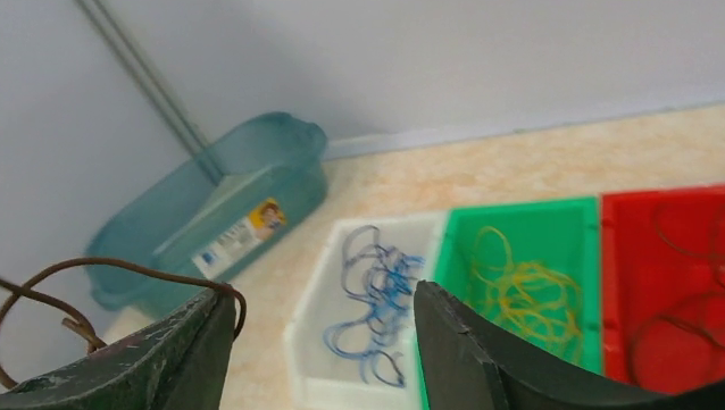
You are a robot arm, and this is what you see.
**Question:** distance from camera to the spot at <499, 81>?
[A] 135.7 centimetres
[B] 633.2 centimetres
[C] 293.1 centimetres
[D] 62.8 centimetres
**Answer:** D

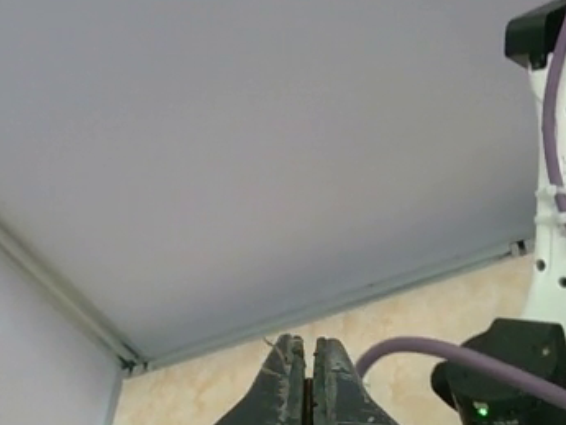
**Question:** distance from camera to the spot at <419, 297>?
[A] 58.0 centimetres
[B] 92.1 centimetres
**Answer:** B

